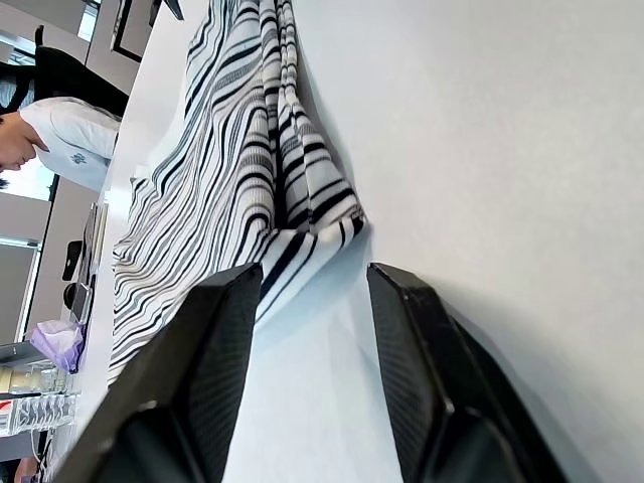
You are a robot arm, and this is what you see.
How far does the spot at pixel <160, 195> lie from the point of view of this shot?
Looks like 29.7 cm.
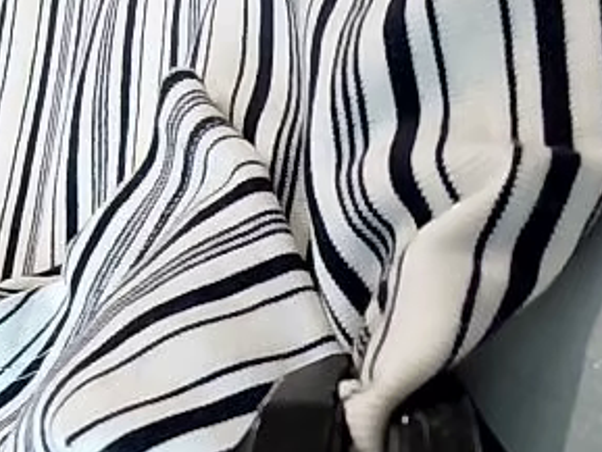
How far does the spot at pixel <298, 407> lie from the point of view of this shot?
Looks like 7.2 cm.
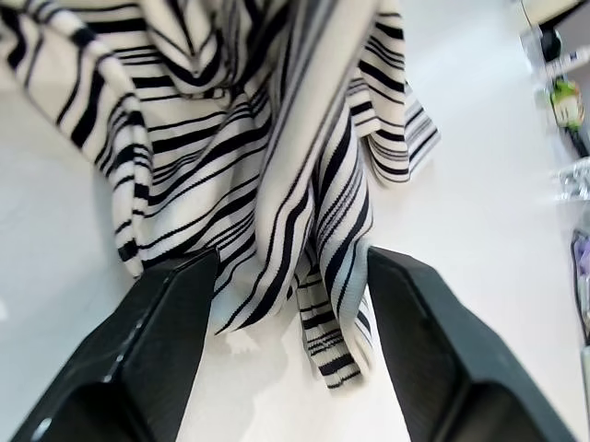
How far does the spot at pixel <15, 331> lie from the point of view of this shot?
Looks like 7.0 cm.
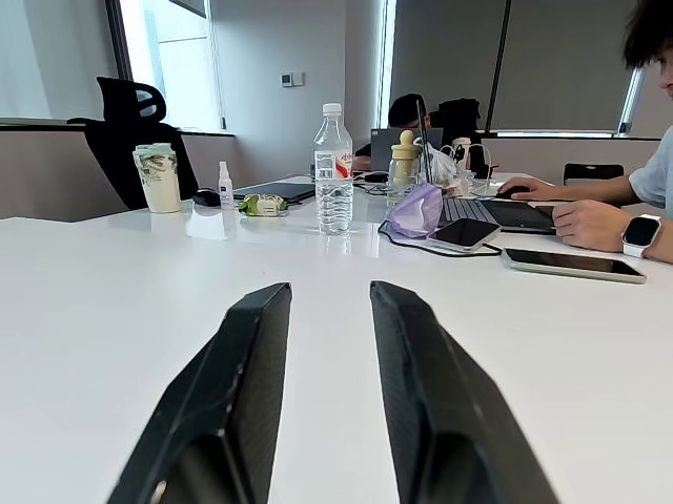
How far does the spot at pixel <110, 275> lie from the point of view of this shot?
Looks like 43.3 cm.
